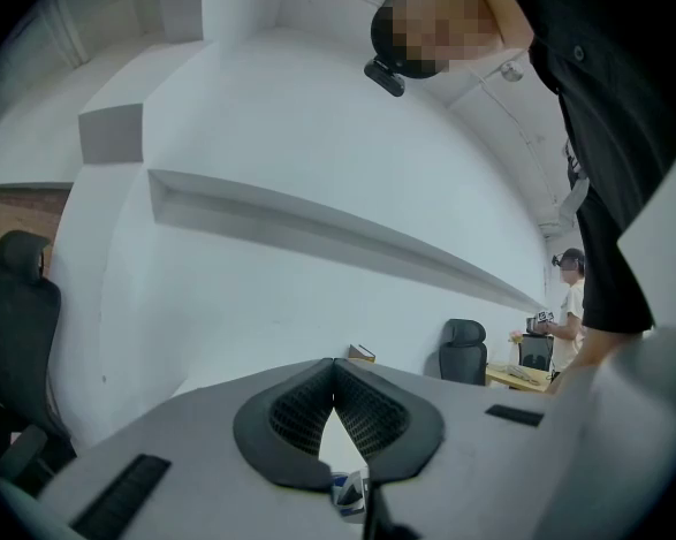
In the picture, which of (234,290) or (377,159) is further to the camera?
(377,159)

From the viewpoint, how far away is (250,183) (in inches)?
18.76

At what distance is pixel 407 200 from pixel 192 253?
0.880 metres

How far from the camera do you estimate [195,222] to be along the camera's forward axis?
531 mm

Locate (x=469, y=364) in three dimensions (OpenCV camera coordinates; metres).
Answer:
(0.800, 0.567, 0.835)

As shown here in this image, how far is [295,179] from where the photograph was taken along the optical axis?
530 millimetres

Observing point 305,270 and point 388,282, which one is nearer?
point 305,270

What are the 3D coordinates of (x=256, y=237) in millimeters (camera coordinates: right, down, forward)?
(-307, -123, 611)

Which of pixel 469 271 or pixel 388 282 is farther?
pixel 469 271

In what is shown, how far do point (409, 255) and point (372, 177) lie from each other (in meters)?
0.418

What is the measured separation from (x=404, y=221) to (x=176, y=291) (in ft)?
3.021

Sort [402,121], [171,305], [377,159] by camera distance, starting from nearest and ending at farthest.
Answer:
[171,305] → [377,159] → [402,121]

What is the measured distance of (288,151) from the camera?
52.9cm

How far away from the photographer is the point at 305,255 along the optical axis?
672mm

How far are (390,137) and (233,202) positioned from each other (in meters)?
0.783

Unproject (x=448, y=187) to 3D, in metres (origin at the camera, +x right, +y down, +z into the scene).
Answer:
(0.627, -0.470, 0.843)

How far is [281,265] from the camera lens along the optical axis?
2.089 ft

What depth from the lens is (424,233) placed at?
713mm

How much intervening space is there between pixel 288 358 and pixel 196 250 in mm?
540

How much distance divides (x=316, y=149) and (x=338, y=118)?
23.9 cm

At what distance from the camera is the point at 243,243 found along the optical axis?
1.948 feet

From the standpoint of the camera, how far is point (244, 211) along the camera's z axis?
0.602 meters

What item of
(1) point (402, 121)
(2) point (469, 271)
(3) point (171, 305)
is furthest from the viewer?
(2) point (469, 271)
